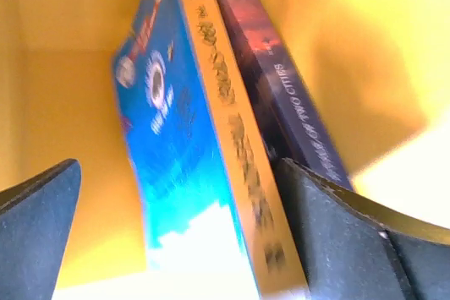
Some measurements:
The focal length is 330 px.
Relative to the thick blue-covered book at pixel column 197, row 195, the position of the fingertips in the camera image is higher.
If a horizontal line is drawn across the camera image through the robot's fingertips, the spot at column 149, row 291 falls below it.
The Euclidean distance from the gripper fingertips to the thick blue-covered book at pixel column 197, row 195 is 2 cm.
